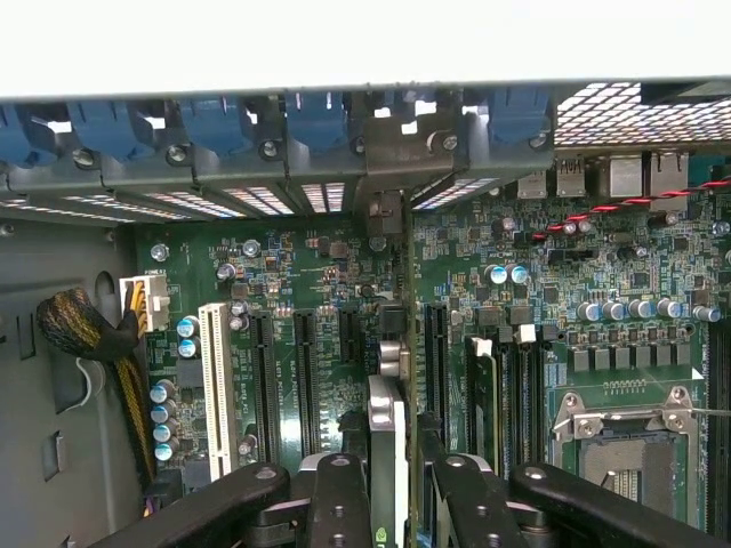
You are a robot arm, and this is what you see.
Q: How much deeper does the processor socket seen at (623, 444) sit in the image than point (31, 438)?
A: 8.2 cm
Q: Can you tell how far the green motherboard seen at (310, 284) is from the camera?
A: 21.4 cm
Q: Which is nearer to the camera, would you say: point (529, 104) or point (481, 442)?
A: Point (529, 104)
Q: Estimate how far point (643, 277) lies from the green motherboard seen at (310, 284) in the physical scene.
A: 16.6 cm
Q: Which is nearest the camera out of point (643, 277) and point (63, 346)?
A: Point (63, 346)
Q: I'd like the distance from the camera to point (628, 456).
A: 22.6 cm
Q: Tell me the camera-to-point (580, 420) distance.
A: 22.1 cm
